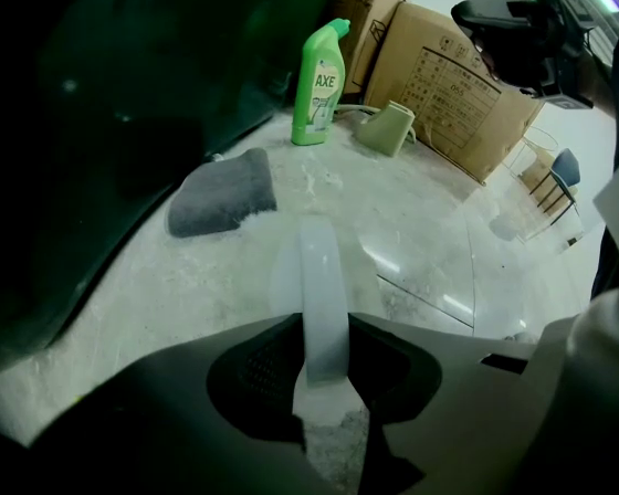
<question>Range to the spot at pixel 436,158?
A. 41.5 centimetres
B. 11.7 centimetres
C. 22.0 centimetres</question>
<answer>A. 41.5 centimetres</answer>
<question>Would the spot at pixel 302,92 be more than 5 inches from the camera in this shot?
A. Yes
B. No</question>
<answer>A. Yes</answer>
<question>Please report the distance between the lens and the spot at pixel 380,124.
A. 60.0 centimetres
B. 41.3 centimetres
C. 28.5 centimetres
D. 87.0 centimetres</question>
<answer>C. 28.5 centimetres</answer>
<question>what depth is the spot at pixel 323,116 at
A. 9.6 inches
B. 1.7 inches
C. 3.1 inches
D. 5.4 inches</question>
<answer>A. 9.6 inches</answer>
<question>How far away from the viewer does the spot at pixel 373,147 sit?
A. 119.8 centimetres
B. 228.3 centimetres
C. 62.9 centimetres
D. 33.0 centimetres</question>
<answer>D. 33.0 centimetres</answer>
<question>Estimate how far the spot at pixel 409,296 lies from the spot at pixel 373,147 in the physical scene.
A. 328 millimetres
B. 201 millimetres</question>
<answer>A. 328 millimetres</answer>
